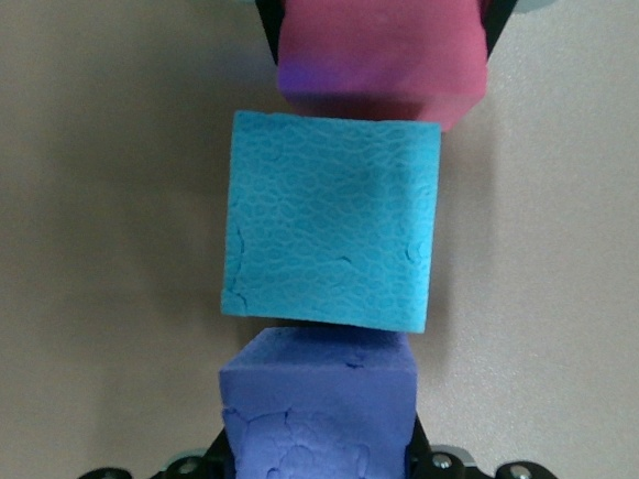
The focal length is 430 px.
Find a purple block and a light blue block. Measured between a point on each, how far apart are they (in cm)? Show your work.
Purple block: at (319, 401), depth ≈ 11.8 cm
Light blue block: at (331, 206), depth ≈ 11.8 cm
Gap across the image ≈ 5.4 cm
Depth gap = 11.8 - 11.8 = 0.0 cm
Distance = √(gap across the image² + depth gap²) = √(5.4² + 0.0²) = 5.4 cm
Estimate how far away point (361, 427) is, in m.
0.118
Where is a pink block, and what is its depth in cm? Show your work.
Position in the image: (357, 60)
Opposite edges: (278, 65), (485, 65)
Size in pixels = 485 - 278 = 207 px
Real size ≈ 5.8 cm
Distance = focal length · real size / size in pixels = 430 · 5.8 / 207 = 12.0 cm
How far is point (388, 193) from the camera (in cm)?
11.8
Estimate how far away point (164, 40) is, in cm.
18.3
